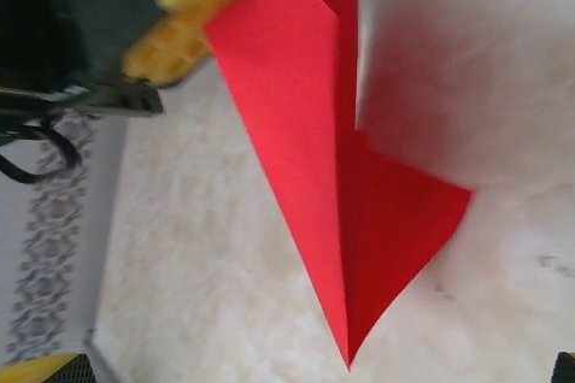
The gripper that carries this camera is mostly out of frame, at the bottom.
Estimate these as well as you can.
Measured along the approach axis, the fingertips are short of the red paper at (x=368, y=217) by 4.3 in.
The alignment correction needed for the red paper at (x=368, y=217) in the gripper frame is 0.8 in to the right and 0.9 in down.
